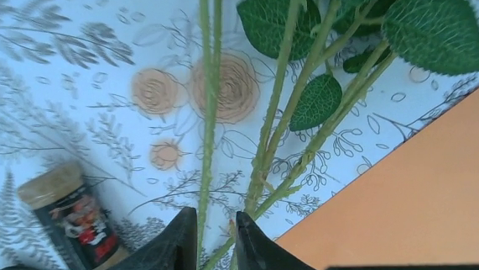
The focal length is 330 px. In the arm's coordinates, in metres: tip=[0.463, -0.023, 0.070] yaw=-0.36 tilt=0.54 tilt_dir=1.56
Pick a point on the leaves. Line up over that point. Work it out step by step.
Leaves: at (316, 103)
Where the gripper would land: (234, 173)
Error right in the picture ≈ 0.042 m
Error up in the picture ≈ 0.047 m
Picture right, in the arm's axes = (cos(yaw), sin(yaw)) = (cos(-0.36), sin(-0.36)) = (0.936, -0.352)
Picture up, in the arm's axes = (-sin(yaw), cos(yaw)) = (0.352, 0.936)
Move = error right × picture right + error up × picture up = 0.042 × (0.936, -0.352) + 0.047 × (0.352, 0.936) = (0.056, 0.029) m
New position = tip + move = (0.463, -0.023) + (0.056, 0.029) = (0.519, 0.006) m
Length of the move = √(0.056² + 0.029²) = 0.063 m
Lined up to begin with (within 0.02 m)? 0.063 ≥ 0.02, so no
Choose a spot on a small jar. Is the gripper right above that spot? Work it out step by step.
Small jar: at (73, 216)
Where the gripper would land: (234, 173)
Error right in the picture ≈ -0.096 m
Error up in the picture ≈ -0.026 m
Picture right, in the arm's axes = (cos(yaw), sin(yaw)) = (cos(-0.36), sin(-0.36)) = (0.936, -0.352)
Picture up, in the arm's axes = (-sin(yaw), cos(yaw)) = (0.352, 0.936)
Move = error right × picture right + error up × picture up = -0.096 × (0.936, -0.352) + (-0.026) × (0.352, 0.936) = (-0.099, 0.009) m
New position = tip + move = (0.463, -0.023) + (-0.099, 0.009) = (0.364, -0.014) m
Length of the move = √((-0.099)² + 0.009²) = 0.099 m
Lined up (within 0.02 m)? 0.099 ≥ 0.02, so no
